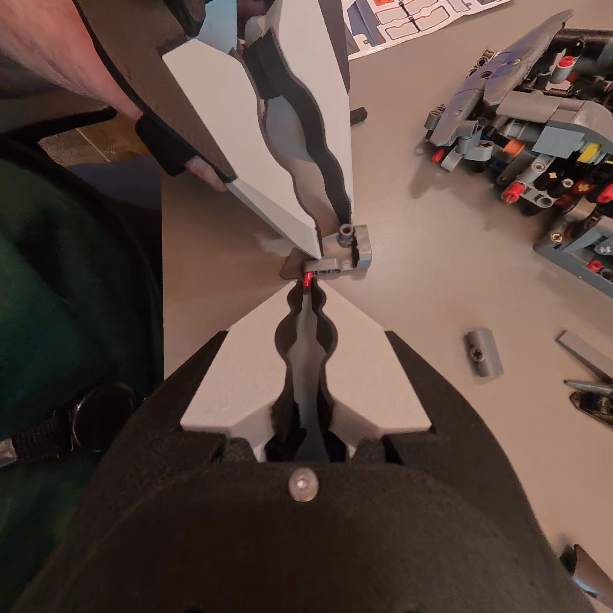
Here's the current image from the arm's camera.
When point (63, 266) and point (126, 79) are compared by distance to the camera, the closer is point (126, 79).
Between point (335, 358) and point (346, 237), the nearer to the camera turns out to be point (335, 358).
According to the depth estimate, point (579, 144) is 122 mm from the camera.
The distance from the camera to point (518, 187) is 143 mm.
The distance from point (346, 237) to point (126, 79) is 111 mm.
